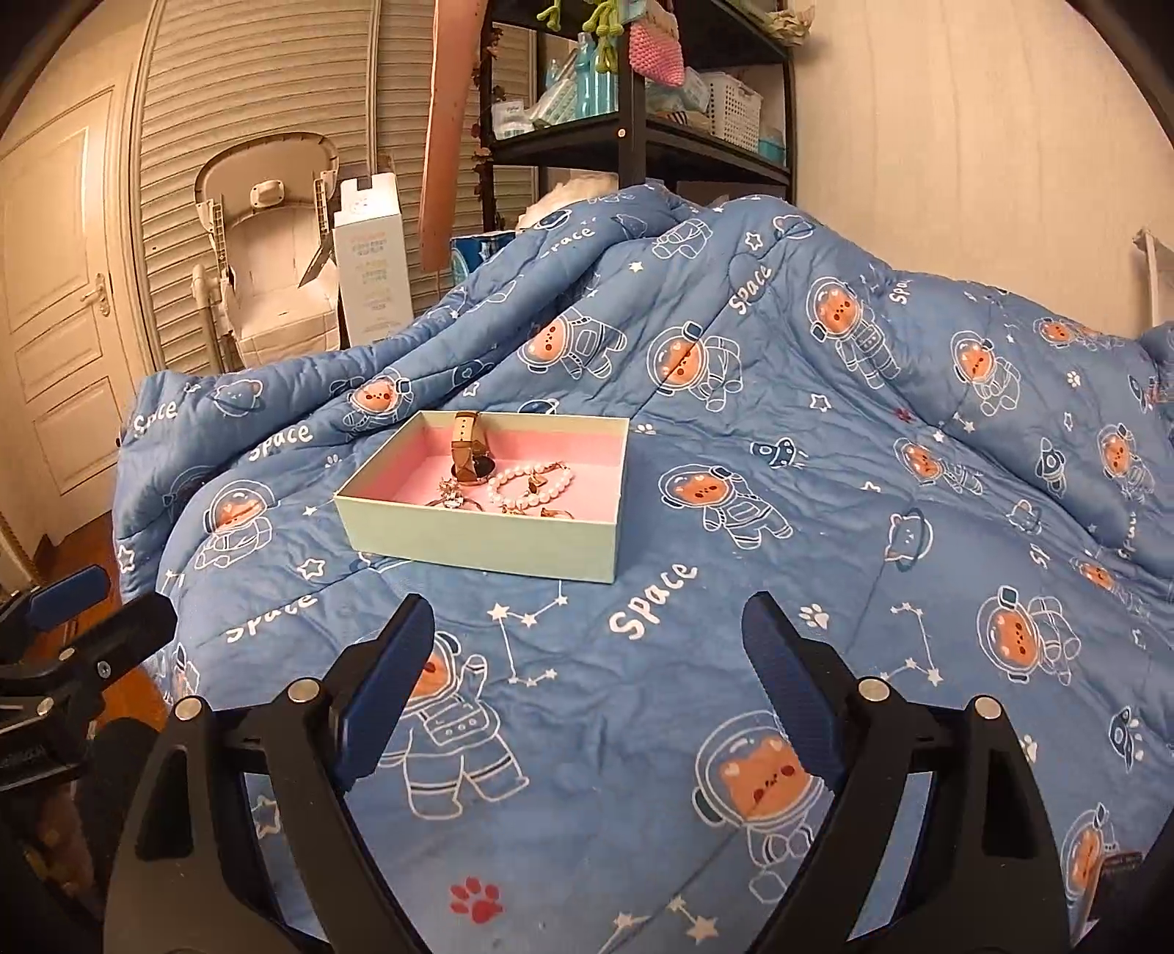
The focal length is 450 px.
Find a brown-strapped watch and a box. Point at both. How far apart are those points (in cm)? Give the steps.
Brown-strapped watch: pixel (475, 465), depth ≈ 38.4 cm
Box: pixel (368, 223), depth ≈ 56.8 cm
Gap in the image plane ≈ 45.5 cm
Depth gap = 56.8 − 38.4 = 18.4 cm
Total distance = √(gap in the image plane² + depth gap²) = √(45.5² + 18.4²) = 49.1 cm
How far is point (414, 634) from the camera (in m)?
0.097
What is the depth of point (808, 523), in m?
0.327
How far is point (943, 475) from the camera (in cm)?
36.9
